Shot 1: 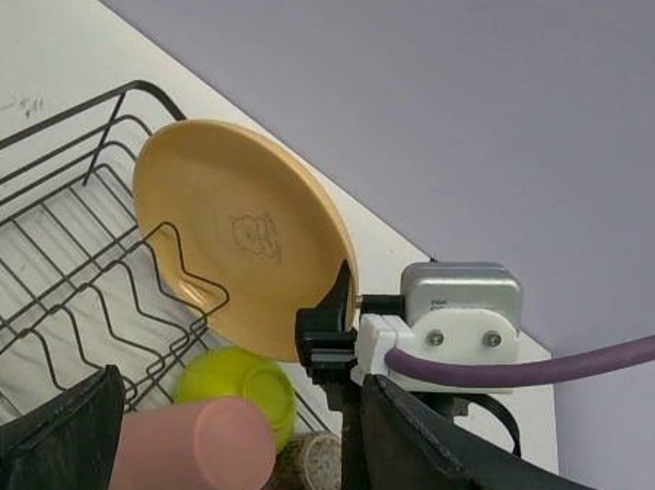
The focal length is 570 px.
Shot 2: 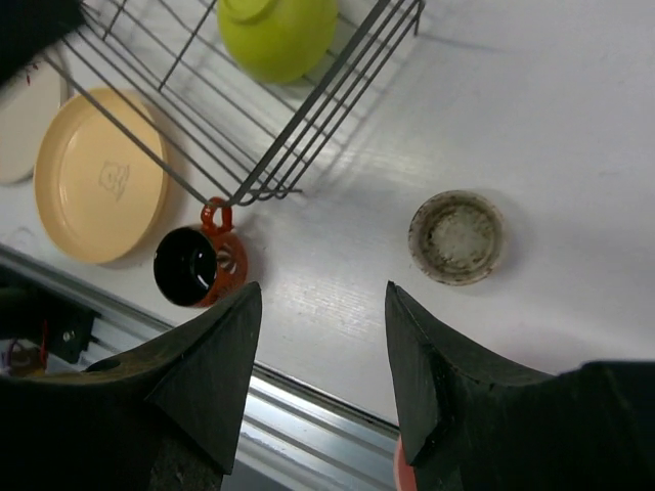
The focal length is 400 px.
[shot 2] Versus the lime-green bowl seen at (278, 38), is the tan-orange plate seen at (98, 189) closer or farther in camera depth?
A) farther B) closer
A

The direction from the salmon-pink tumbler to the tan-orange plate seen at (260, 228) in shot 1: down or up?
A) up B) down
A

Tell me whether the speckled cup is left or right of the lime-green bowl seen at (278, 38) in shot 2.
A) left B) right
B

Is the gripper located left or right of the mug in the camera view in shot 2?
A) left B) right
B

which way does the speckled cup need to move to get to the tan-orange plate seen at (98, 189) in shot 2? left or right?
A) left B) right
A

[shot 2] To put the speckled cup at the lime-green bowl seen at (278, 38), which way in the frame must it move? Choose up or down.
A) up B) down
A

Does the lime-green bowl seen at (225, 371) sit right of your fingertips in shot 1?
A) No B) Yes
A

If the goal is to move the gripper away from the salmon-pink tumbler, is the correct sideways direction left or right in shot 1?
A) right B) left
A

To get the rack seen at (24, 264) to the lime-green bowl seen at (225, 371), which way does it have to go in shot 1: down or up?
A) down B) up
A

